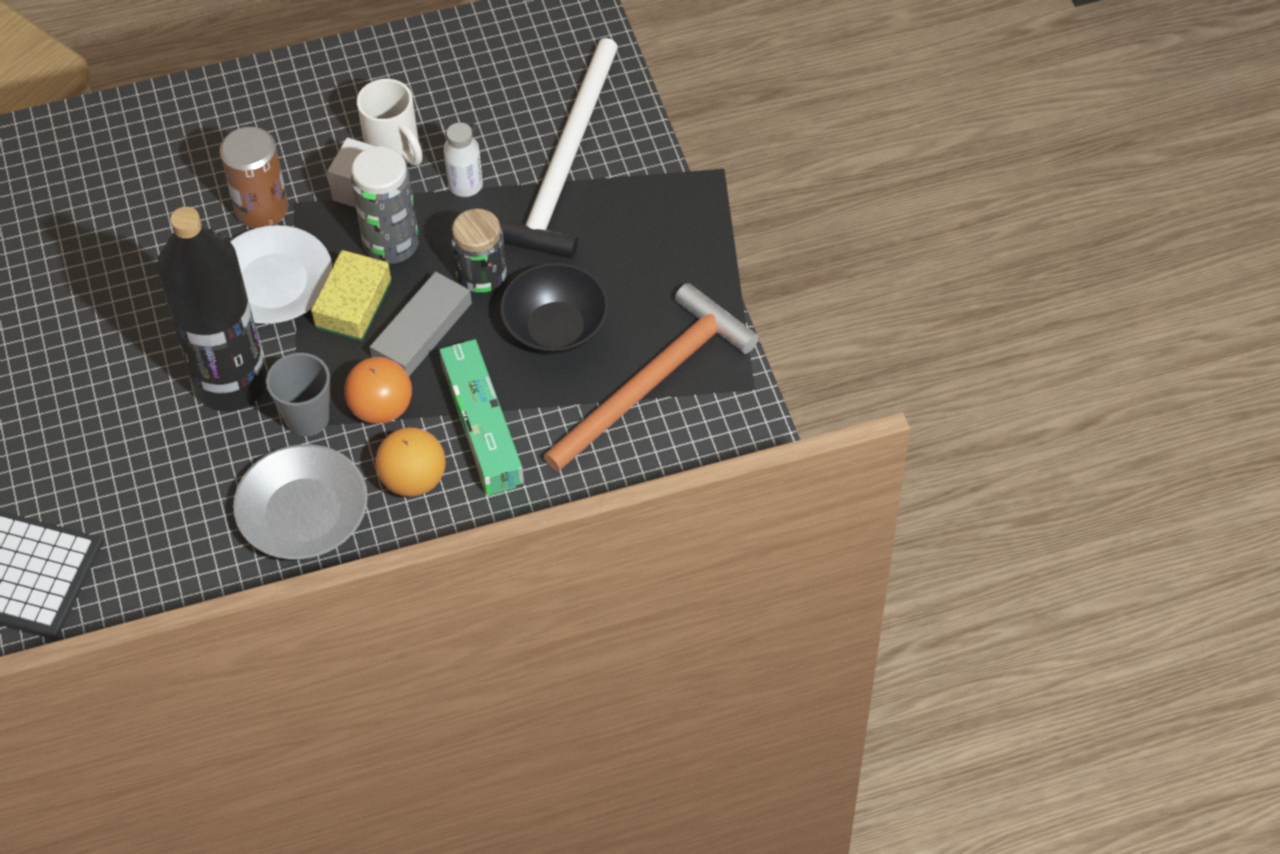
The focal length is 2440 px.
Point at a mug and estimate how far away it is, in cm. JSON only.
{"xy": [389, 118], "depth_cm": 305.1}
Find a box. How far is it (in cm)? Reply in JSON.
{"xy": [481, 417], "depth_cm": 278.2}
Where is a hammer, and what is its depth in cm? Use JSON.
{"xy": [562, 165], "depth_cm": 299.9}
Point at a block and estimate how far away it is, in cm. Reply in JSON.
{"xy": [422, 322], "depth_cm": 286.9}
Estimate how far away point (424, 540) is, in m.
2.74
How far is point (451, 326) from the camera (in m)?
2.90
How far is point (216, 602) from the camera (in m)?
2.27
